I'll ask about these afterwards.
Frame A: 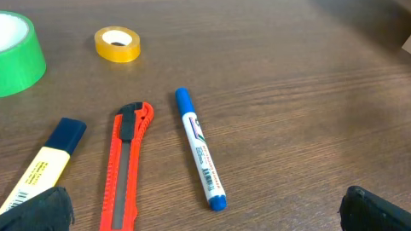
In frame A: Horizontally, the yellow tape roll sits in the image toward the left.
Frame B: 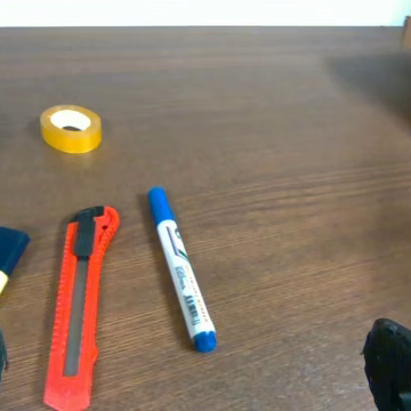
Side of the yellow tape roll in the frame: left.
